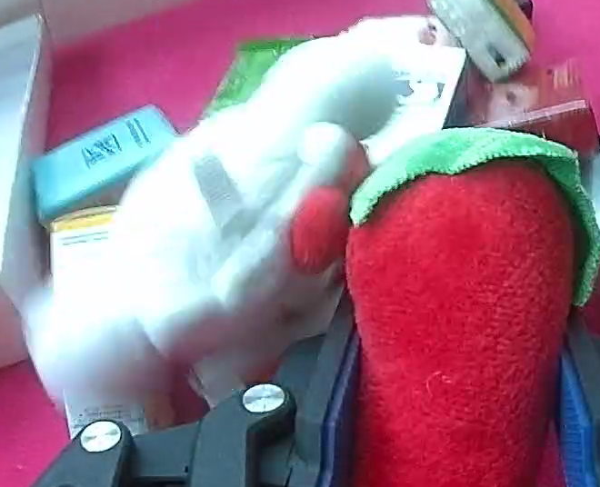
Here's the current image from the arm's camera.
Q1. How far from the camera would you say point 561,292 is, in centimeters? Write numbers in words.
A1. nine centimetres

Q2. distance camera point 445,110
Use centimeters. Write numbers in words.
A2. eighteen centimetres

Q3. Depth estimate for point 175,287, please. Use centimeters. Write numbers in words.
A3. twelve centimetres

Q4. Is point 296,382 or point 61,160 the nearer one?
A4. point 296,382

